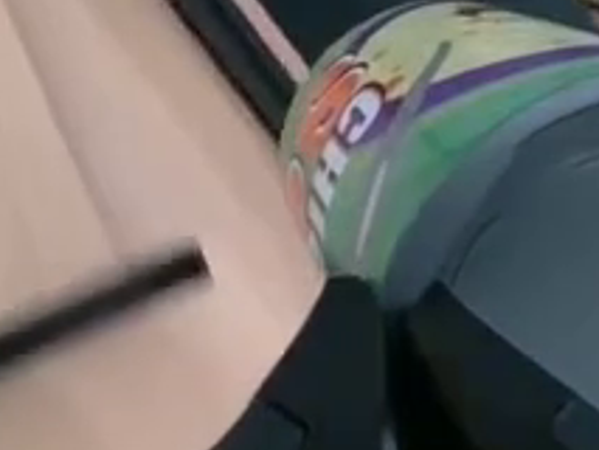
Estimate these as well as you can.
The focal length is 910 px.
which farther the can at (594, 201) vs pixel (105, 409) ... Pixel (105, 409)
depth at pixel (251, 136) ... 0.431 meters
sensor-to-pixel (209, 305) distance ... 0.416 meters
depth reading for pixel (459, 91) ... 0.120 meters
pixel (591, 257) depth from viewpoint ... 0.125 meters
